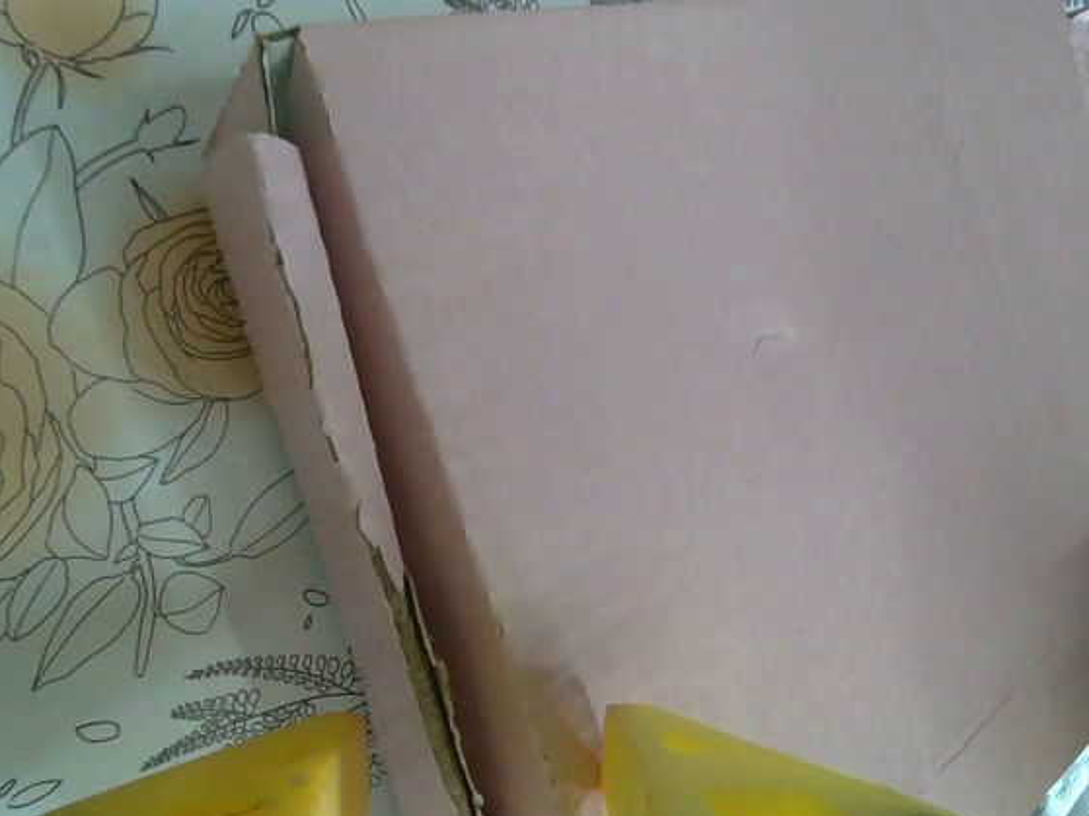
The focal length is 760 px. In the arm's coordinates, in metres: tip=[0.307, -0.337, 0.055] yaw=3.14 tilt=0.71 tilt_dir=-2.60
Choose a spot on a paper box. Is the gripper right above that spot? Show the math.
Paper box: at (688, 300)
Where the gripper would land: (486, 746)
Gap right in the image ≈ 0.029 m
Gap up in the image ≈ 0.055 m
Image right, in the arm's axes = (cos(yaw), sin(yaw)) = (cos(3.14), sin(3.14)) = (-1.000, 0.002)
Image up, in the arm's axes = (-sin(yaw), cos(yaw)) = (-0.002, -1.000)
Move = gap right * image right + gap up * image up = 0.029 * (-1.000, 0.002) + 0.055 * (-0.002, -1.000) = (-0.029, -0.055) m
New position = tip + move = (0.307, -0.337) + (-0.029, -0.055) = (0.278, -0.392) m
Length of the move = sqrt((-0.029)^2 + (-0.055)^2) = 0.062 m
Lined up (within 0.02 m)? 0.062 >= 0.02, so no
